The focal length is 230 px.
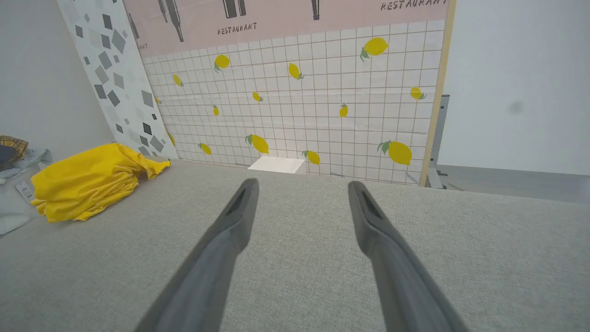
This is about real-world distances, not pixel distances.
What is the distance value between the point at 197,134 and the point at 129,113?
1.590 feet

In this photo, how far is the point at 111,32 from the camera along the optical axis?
1052 mm

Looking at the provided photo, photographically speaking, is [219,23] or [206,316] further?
[219,23]

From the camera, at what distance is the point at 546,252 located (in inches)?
8.84

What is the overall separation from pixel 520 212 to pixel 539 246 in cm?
7.1

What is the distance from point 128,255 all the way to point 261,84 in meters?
0.75

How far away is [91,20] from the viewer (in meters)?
1.06

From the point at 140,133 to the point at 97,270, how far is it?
1.30 m

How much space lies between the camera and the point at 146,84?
1.12m

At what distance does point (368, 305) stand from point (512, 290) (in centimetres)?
12.8

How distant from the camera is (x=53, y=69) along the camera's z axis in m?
1.19

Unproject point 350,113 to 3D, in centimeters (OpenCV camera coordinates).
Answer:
(19.6, -18.2, 81.1)

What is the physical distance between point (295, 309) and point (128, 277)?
0.19m

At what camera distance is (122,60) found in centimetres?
110.9

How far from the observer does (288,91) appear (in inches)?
33.96

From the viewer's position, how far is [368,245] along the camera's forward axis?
0.08m

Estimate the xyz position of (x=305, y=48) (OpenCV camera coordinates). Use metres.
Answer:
(0.036, -0.392, 0.767)

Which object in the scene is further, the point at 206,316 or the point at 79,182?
the point at 79,182

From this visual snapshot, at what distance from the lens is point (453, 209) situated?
30.5 centimetres

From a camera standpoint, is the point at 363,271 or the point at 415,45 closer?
the point at 363,271

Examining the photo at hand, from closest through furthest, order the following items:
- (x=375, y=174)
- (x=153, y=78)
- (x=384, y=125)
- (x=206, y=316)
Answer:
(x=206, y=316), (x=384, y=125), (x=375, y=174), (x=153, y=78)

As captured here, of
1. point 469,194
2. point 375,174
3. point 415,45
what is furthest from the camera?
point 375,174

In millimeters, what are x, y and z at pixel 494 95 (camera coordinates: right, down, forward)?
(683, -236, 763)
